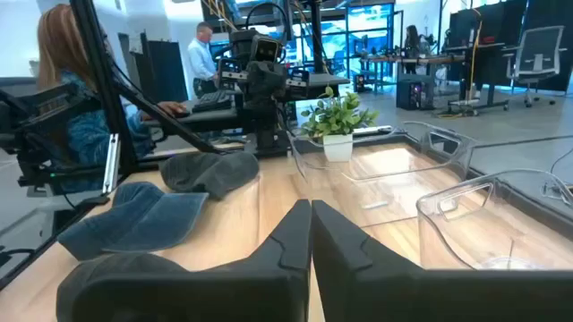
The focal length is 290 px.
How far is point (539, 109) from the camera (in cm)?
381.0
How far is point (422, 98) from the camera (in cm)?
418.4
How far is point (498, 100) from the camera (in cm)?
425.6
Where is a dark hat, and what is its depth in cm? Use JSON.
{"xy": [213, 173], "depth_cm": 56.4}
